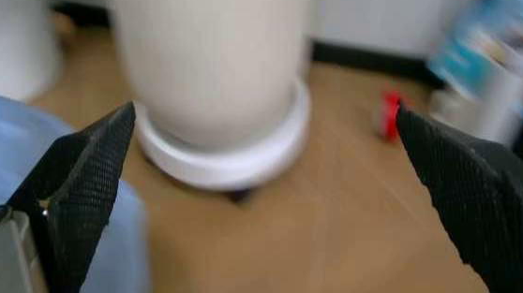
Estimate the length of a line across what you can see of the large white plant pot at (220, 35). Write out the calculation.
Actual size ≈ 33.3 cm
Edges: (117, 35), (304, 35)
Apparent size = 304 - 117 = 187 px
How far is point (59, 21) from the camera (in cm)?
108.0
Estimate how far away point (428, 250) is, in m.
0.564
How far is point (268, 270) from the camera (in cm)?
55.1
